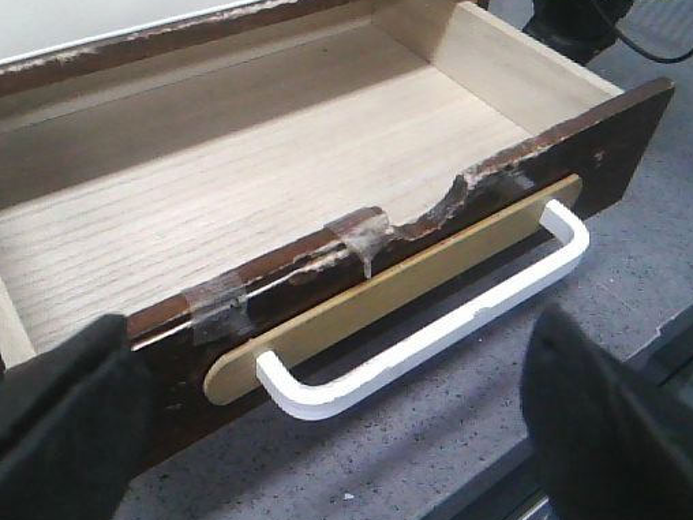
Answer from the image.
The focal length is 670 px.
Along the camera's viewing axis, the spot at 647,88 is 316mm out.
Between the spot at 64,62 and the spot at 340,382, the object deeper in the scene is the spot at 64,62.
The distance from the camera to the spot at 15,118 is 385mm.
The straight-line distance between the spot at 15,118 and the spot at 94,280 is 137mm.
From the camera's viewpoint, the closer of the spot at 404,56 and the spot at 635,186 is the spot at 404,56.
